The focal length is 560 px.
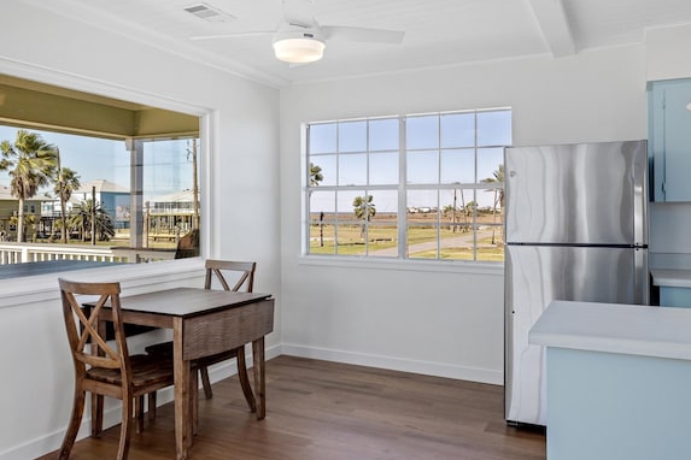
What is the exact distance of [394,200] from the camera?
4574 millimetres

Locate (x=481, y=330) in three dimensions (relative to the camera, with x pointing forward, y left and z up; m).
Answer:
(4.17, -1.01, -0.75)

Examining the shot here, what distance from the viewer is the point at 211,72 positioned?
13.5 feet

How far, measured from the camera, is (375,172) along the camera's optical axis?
4.64 metres

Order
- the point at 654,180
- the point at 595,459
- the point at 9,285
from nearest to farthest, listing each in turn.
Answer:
the point at 595,459
the point at 9,285
the point at 654,180

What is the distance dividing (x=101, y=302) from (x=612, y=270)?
8.69 ft

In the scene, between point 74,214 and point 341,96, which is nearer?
point 74,214

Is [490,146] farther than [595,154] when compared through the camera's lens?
Yes

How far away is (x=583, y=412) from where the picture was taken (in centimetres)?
174

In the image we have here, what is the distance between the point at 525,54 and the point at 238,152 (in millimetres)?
2241

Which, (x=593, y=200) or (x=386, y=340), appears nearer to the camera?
(x=593, y=200)

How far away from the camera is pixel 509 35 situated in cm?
355

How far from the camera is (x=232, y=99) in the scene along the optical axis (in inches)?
170

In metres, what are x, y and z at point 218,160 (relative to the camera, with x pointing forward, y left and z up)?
(4.20, 0.95, 0.52)

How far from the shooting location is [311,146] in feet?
16.2

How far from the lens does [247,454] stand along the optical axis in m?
2.95

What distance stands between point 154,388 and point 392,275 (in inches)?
85.4

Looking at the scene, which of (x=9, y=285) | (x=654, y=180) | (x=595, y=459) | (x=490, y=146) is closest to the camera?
(x=595, y=459)

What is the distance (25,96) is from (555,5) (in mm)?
2829

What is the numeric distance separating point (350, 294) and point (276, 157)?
1349mm

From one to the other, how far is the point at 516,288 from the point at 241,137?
2404mm

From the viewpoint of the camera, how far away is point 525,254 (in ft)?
10.7

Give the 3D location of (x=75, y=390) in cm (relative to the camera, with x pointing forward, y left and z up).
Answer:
(288, 139, -83)
